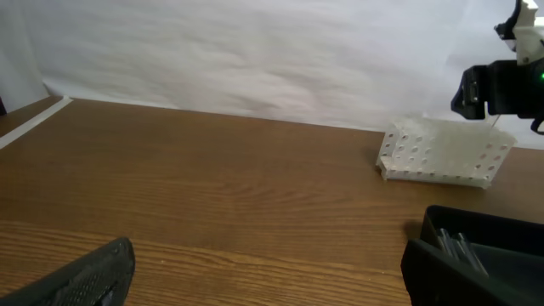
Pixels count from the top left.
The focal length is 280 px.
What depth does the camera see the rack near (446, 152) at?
About 0.435 m.
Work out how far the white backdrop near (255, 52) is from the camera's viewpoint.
About 0.574 m.
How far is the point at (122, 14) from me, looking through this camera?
About 0.565 m.
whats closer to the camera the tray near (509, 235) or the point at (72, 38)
The tray near (509, 235).
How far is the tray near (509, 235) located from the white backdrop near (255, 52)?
About 0.505 m.
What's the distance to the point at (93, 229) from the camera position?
About 0.324 m.
